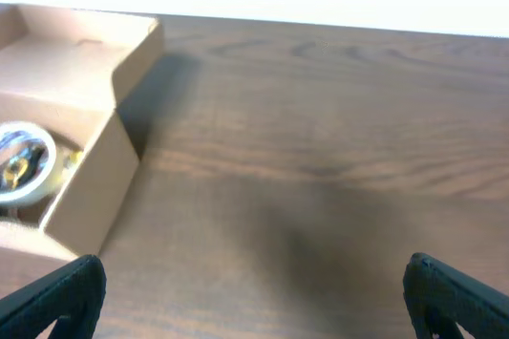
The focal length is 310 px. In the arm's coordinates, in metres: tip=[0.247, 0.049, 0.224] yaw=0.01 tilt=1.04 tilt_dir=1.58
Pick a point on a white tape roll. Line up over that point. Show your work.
White tape roll: at (42, 185)
Going straight down, the gripper lands: below the picture
Gap right in the picture ≈ -0.215 m
Gap up in the picture ≈ 0.138 m
Picture right, in the arm's axes = (cos(yaw), sin(yaw)) = (cos(0.01), sin(0.01)) = (1.000, 0.010)
Picture up, in the arm's axes = (-sin(yaw), cos(yaw)) = (-0.010, 1.000)
Move = gap right * picture right + gap up * picture up = -0.215 * (1.000, 0.010) + 0.138 * (-0.010, 1.000) = (-0.216, 0.136) m
Target = tip + move = (0.247, 0.049) + (-0.216, 0.136) = (0.031, 0.185) m
Distance to move = sqrt((-0.216)^2 + 0.136^2) = 0.255 m
Lined up already (within 0.02 m)? 0.255 >= 0.02, so no
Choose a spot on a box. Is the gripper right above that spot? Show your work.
Box: at (49, 63)
Going straight down, the gripper lands: below the picture
Gap right in the picture ≈ -0.237 m
Gap up in the picture ≈ 0.276 m
Picture right, in the arm's axes = (cos(yaw), sin(yaw)) = (cos(0.01), sin(0.01)) = (1.000, 0.010)
Picture up, in the arm's axes = (-sin(yaw), cos(yaw)) = (-0.010, 1.000)
Move = gap right * picture right + gap up * picture up = -0.237 * (1.000, 0.010) + 0.276 * (-0.010, 1.000) = (-0.240, 0.274) m
Target = tip + move = (0.247, 0.049) + (-0.240, 0.274) = (0.007, 0.323) m
Distance to move = sqrt((-0.240)^2 + 0.274^2) = 0.364 m
Lined up (within 0.02 m)? 0.364 >= 0.02, so no
